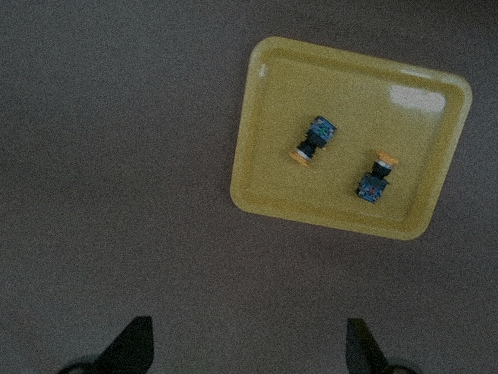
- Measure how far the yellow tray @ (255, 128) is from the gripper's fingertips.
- 0.405 metres
